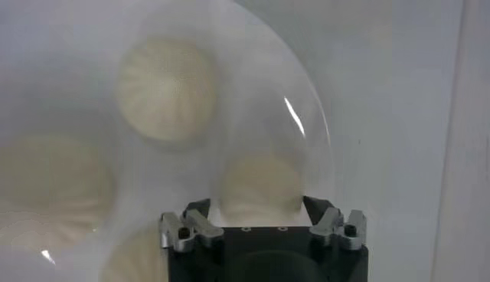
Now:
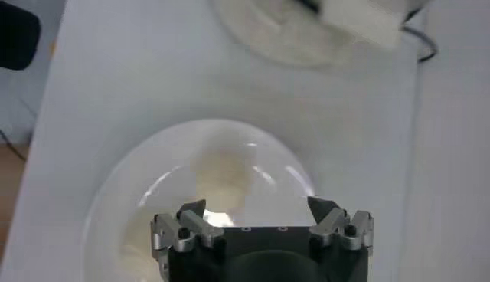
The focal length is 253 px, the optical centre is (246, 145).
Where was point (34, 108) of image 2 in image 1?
out of view
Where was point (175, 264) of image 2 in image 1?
on the gripper
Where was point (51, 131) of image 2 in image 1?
out of view
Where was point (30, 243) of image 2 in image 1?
out of view
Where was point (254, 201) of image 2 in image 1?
[242, 123]
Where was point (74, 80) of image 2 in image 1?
out of view
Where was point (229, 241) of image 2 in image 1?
on the gripper
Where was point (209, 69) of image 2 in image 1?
out of view
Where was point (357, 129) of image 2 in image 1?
[396, 26]
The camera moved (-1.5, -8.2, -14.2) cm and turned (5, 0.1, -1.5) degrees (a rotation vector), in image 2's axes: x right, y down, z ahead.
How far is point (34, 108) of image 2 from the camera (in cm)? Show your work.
In image 1: out of view, so can't triangulate
Depth by eye ≈ 73.7 cm
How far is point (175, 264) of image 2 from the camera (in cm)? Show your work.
In image 1: it moves with the camera, so can't triangulate
Depth by eye ≈ 13.7 cm
